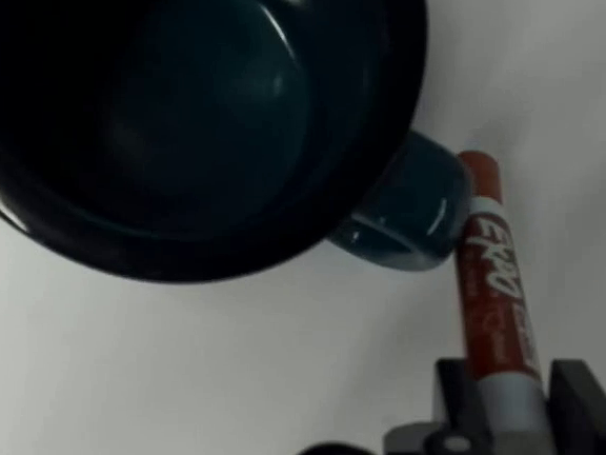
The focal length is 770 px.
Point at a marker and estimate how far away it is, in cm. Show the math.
Position in the image: (499, 291)
Edge pixels: (462, 324), (527, 311)
Apparent size = sqrt((527 - 462)^2 + (324 - 311)^2) = 66 px
Real size: about 1.6 cm
Depth = focal length * real size / apparent size = 770 * 1.6 / 66 = 18.7 cm
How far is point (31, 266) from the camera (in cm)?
23.9
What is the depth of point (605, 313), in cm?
29.1
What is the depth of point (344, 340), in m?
0.266
